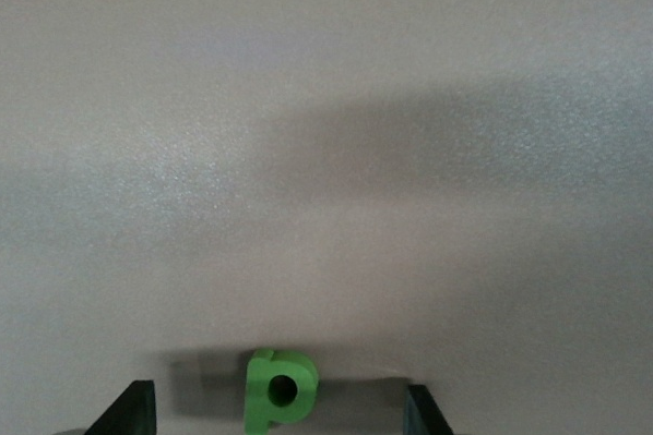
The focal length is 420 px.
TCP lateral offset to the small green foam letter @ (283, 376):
0.2 cm to the right
